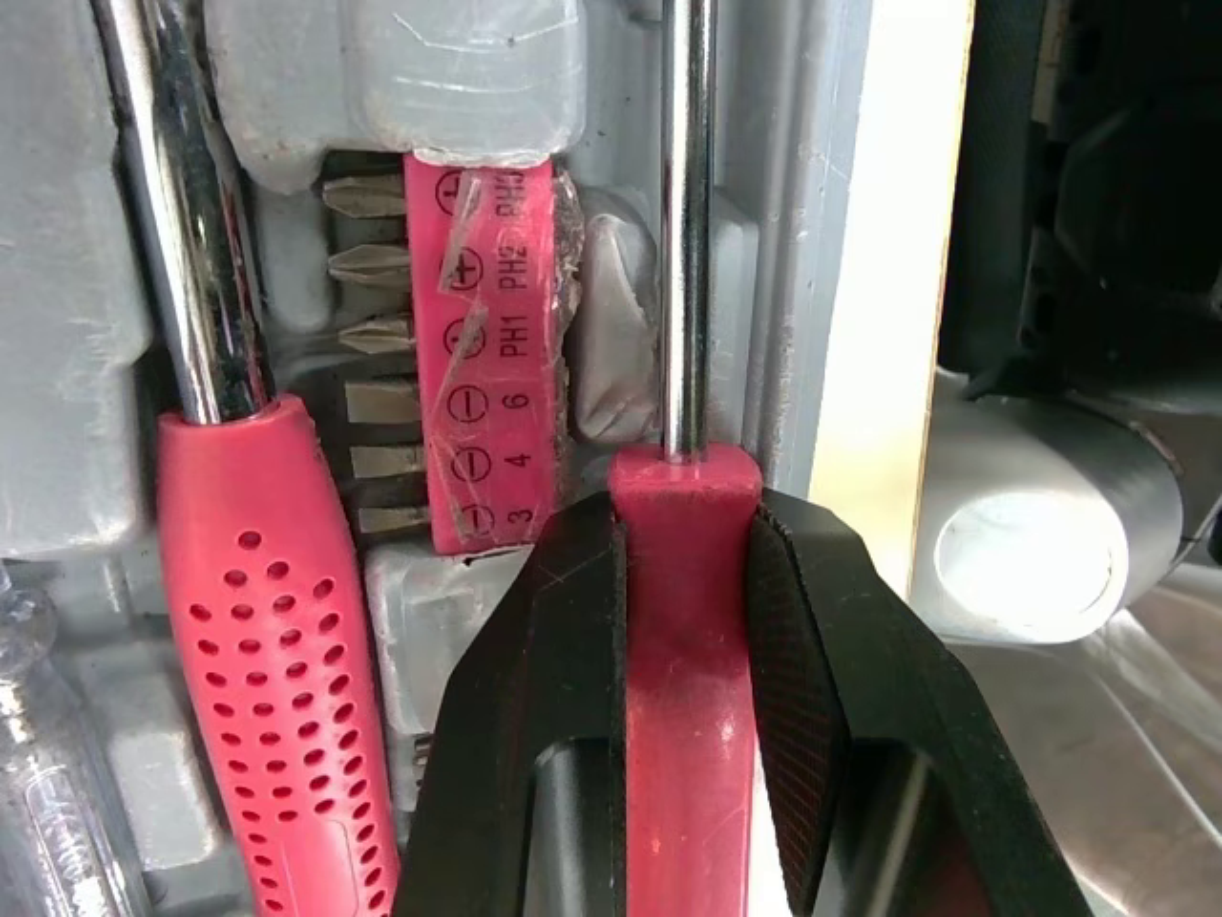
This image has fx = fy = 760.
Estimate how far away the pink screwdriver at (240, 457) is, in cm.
8.1
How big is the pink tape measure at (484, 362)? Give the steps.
Real size ≈ 4.5 cm
Opposite edges: (479, 168), (490, 548)
Size in the image = √((490 - 479)² + (548 - 168)²) = 380 px
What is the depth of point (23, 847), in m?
0.095
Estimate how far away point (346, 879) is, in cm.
10.8
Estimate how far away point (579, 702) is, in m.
0.061
